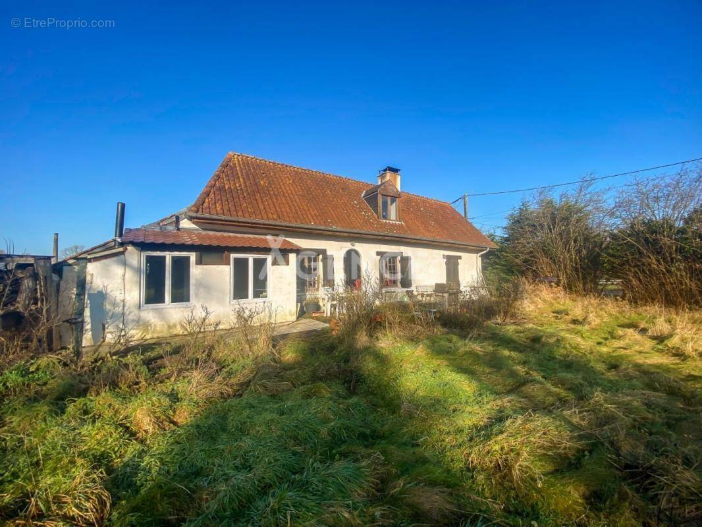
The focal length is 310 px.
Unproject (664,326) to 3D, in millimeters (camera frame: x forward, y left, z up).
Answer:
(6891, -6914, -1386)

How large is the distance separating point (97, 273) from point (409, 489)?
321 inches

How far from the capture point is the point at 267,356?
517 centimetres

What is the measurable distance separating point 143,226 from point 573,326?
38.0 feet

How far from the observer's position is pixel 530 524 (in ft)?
6.75

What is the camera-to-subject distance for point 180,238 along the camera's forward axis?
796cm

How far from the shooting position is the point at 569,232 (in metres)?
12.2

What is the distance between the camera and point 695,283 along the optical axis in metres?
8.38

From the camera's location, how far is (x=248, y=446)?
282 centimetres

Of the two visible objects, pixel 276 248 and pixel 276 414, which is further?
pixel 276 248

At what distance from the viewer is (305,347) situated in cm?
579

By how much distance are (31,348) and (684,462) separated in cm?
744

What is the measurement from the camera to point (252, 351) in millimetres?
5359

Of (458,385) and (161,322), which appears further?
(161,322)

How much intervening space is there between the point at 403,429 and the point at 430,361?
179 cm

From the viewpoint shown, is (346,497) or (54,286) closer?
(346,497)

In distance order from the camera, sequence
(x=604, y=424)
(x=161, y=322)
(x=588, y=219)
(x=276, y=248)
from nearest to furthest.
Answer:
(x=604, y=424) → (x=161, y=322) → (x=276, y=248) → (x=588, y=219)

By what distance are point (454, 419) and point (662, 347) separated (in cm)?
532

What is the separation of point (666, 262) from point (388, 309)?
29.1ft

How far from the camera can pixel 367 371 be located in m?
4.78

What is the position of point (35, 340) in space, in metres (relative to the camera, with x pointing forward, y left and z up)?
(4.55, 4.59, -1.13)

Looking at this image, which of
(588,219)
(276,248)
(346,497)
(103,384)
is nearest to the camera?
(346,497)

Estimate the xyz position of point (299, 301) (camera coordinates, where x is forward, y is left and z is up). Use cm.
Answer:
(1131, 187, -137)
